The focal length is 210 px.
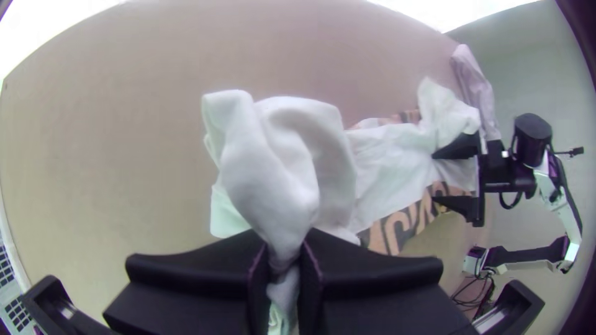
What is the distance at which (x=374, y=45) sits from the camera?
0.28 m

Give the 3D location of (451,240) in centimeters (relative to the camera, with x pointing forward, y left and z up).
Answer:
(36.5, -39.3, -16.0)

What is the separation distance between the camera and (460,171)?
292 millimetres

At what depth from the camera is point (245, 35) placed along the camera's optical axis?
20.8 centimetres

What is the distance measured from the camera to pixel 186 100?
7.44 inches

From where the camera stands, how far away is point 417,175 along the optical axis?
274mm

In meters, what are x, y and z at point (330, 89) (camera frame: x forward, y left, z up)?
(0.245, -0.058, 0.101)

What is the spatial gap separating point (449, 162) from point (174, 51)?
44.1 cm

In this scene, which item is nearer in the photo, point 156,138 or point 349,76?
point 156,138

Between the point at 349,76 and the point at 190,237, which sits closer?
the point at 190,237

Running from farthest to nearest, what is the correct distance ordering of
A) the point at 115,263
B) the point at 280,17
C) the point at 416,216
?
the point at 416,216
the point at 280,17
the point at 115,263

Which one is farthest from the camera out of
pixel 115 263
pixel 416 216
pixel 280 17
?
pixel 416 216

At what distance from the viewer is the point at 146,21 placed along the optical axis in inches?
6.53

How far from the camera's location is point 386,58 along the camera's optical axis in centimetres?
28.5

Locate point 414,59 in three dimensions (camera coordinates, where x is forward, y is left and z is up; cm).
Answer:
(31.6, -25.5, 21.7)

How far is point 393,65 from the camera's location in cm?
29.1

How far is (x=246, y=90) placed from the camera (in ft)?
0.69

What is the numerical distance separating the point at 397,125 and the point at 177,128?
10.87 inches

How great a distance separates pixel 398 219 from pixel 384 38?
0.30 m

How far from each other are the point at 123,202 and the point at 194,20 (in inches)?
8.40

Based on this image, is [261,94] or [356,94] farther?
[356,94]

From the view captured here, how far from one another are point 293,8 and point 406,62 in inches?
8.90

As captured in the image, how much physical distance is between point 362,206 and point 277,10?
268 millimetres
